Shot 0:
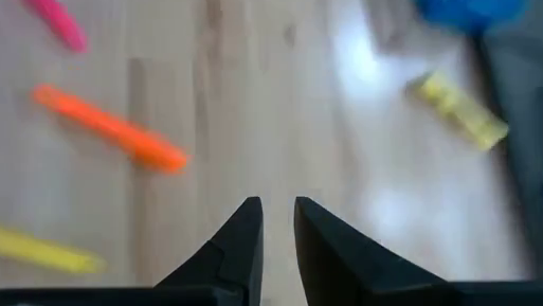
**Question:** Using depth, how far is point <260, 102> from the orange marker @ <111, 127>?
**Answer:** 10.8 centimeters.

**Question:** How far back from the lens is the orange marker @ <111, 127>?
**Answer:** 18.3 centimeters.

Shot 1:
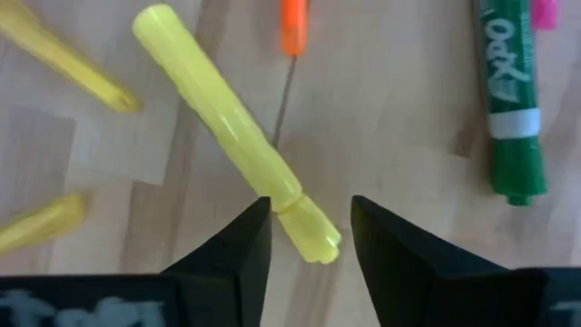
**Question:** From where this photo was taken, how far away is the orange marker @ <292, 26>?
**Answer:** 12.2 centimeters.

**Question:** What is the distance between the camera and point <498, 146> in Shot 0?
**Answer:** 40.9 centimeters.

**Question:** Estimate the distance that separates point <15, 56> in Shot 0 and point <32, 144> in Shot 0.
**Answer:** 4.9 centimeters.

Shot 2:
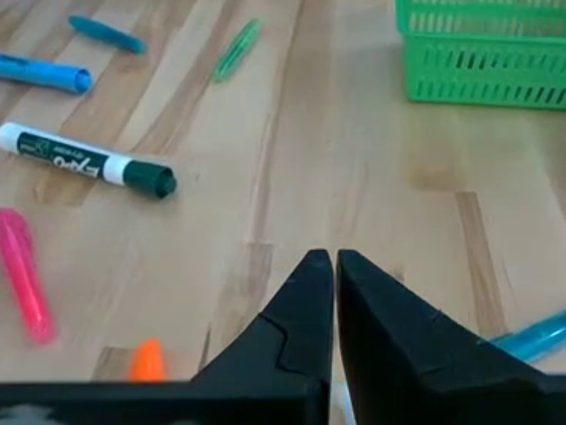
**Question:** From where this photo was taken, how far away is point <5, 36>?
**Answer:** 42.5 centimeters.

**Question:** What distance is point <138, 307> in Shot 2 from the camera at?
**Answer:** 23.5 centimeters.

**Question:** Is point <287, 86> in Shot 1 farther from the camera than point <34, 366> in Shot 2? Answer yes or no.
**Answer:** No.

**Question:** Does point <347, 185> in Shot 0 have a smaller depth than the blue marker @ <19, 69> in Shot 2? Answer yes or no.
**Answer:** Yes.

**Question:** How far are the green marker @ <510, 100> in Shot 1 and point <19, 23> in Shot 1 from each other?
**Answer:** 20.0 centimeters.

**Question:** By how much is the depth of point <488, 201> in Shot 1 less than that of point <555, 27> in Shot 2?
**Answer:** 24.5 centimeters.

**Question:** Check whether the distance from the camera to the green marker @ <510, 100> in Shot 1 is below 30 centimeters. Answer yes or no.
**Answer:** Yes.

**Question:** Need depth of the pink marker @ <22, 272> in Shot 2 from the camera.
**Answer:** 24.0 centimeters.

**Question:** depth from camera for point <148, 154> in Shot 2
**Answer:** 31.2 centimeters.

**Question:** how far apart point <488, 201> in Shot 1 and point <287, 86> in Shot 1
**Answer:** 10.4 centimeters.

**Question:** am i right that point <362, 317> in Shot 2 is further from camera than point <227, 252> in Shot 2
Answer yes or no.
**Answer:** No.

